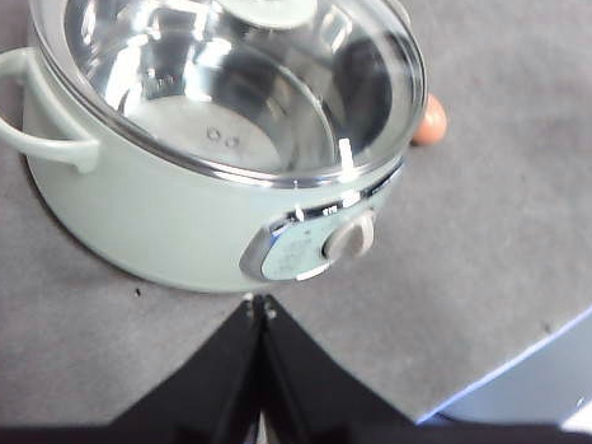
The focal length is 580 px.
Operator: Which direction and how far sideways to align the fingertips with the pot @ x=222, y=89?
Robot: 3.0 cm to the left
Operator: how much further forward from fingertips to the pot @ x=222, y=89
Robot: 35.5 cm
